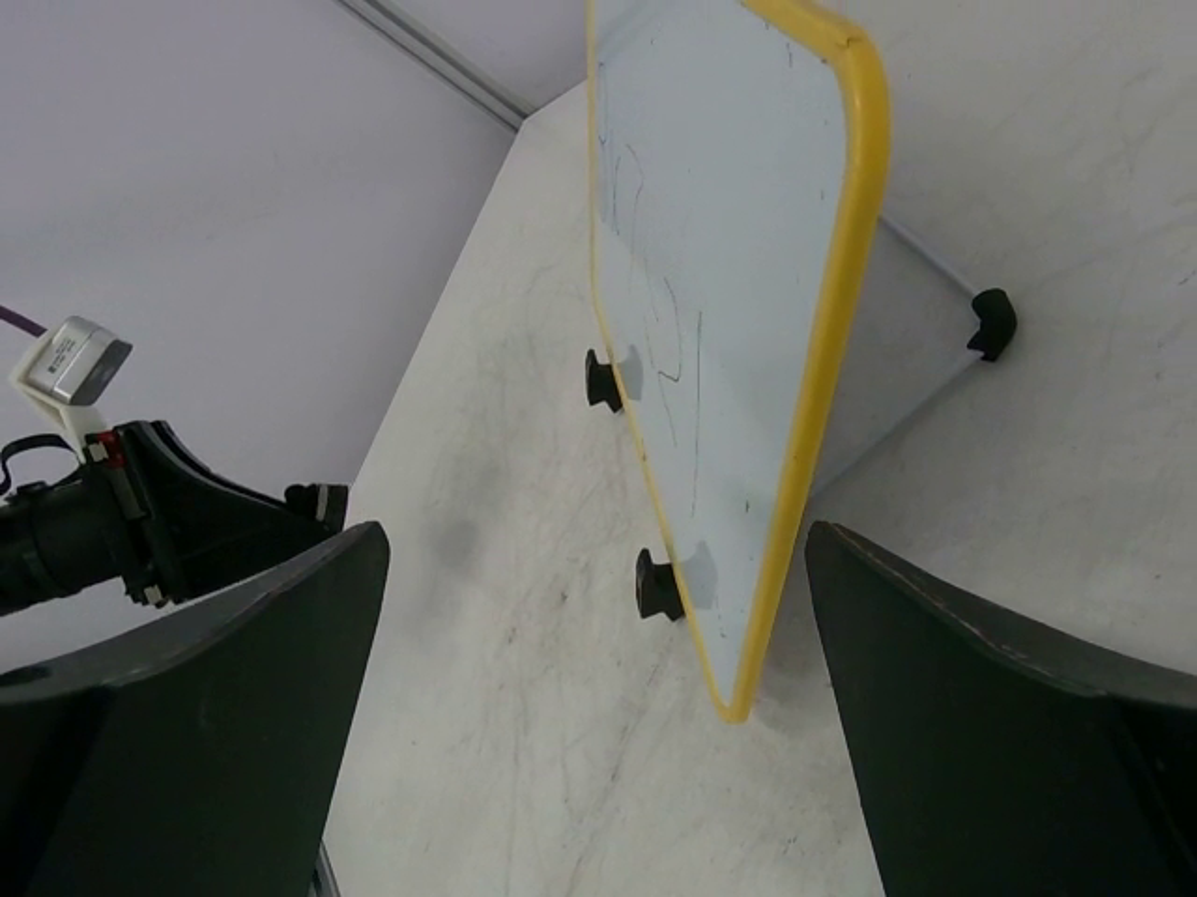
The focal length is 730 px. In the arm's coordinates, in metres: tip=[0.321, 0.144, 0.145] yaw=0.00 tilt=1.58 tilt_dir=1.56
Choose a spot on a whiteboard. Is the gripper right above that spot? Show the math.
Whiteboard: at (737, 172)
Where the gripper would land: (946, 705)
Offset right in the picture: about 0.051 m, after correcting for the viewing angle (in raw pixels, the point is left of the landing spot)
Offset up in the picture: about 0.081 m
Picture right, in the arm's axes = (cos(yaw), sin(yaw)) = (cos(0.00), sin(0.00)) = (1.000, 0.000)
Picture up, in the arm's axes = (-sin(yaw), cos(yaw)) = (0.000, 1.000)
Move = offset right * picture right + offset up * picture up = 0.051 * (1.000, 0.000) + 0.081 * (0.000, 1.000) = (0.051, 0.081) m
Target = tip + move = (0.321, 0.144) + (0.051, 0.081) = (0.372, 0.225) m
Length of the move = sqrt(0.051^2 + 0.081^2) = 0.096 m
Lined up (within 0.02 m)? 0.096 >= 0.02, so no
